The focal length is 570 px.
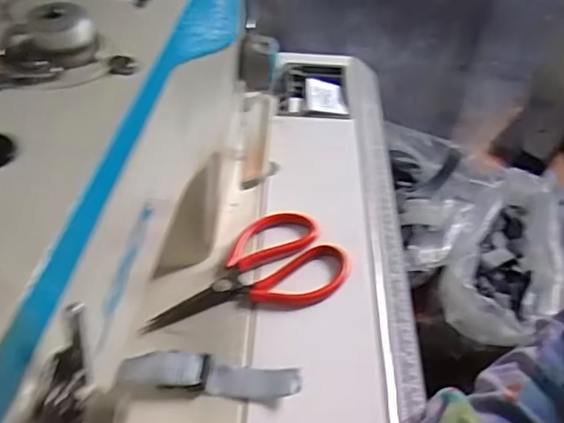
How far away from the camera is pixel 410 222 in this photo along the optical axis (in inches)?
30.02

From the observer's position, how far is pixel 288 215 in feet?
1.63

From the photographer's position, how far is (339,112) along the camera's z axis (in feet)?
2.06

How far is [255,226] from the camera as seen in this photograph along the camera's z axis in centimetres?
48.4

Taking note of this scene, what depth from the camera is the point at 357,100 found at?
663mm

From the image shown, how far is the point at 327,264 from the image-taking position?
46.4 cm

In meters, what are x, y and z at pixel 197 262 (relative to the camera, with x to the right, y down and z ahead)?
(-0.068, 0.041, 0.459)

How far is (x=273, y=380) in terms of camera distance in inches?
15.14

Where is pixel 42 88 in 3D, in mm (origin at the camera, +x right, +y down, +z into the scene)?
(-92, -47, 220)

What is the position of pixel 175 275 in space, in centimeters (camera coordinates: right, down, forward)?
(-8.4, 5.0, 45.0)

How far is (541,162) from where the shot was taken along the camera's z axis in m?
1.13

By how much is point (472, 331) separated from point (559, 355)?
0.47 m

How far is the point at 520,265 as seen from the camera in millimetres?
888

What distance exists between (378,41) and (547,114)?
0.47 metres

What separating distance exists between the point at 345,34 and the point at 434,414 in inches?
28.80

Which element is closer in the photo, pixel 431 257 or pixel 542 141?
pixel 431 257

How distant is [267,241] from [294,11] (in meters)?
0.55

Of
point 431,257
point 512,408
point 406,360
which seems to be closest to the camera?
point 512,408

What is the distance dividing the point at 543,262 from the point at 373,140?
40.9 centimetres

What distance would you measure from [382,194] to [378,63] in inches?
18.61

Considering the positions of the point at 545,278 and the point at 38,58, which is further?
the point at 545,278

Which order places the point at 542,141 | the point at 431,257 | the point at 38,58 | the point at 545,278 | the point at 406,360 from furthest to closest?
1. the point at 542,141
2. the point at 545,278
3. the point at 431,257
4. the point at 406,360
5. the point at 38,58

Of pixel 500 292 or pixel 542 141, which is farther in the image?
pixel 542 141
